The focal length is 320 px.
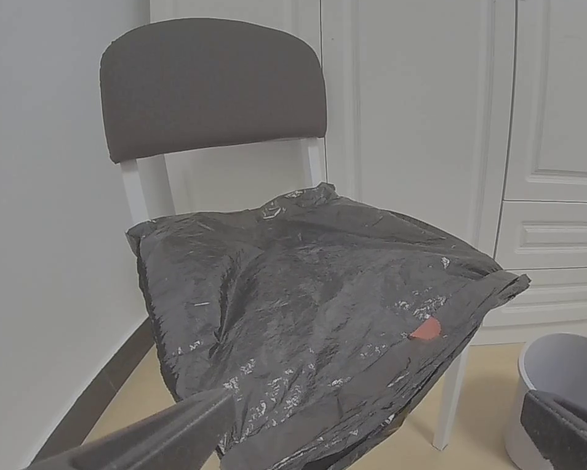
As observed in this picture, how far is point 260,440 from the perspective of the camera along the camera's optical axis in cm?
18.4

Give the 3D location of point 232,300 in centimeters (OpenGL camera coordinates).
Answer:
(-6.4, -6.7, -33.5)

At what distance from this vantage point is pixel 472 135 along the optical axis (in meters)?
0.574

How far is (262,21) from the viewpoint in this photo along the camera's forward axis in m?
0.596

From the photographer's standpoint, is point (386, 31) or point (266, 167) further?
point (266, 167)

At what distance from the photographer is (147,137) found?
1.451 ft

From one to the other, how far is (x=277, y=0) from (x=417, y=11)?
11.06 inches

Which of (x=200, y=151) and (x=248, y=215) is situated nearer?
(x=248, y=215)

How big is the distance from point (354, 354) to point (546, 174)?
0.636 m

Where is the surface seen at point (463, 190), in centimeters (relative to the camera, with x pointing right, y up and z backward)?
(36.3, 10.0, -62.2)

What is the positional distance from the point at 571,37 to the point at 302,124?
1.956 ft

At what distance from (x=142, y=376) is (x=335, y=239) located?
76.4 cm

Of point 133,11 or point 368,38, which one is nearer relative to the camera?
point 368,38

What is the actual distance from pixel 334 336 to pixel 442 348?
0.094m

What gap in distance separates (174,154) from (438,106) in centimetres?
60.6

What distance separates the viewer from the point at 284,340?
266mm

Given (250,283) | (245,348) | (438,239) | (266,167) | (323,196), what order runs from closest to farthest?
(245,348) → (250,283) → (438,239) → (323,196) → (266,167)

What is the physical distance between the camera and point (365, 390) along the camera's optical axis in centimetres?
21.5

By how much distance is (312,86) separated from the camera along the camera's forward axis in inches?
22.67

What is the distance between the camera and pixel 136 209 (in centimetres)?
47.3

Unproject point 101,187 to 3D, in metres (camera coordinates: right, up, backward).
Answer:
(-0.508, 0.122, -0.808)

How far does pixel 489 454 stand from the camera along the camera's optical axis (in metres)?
0.483

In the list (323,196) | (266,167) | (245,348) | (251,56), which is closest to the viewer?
(245,348)
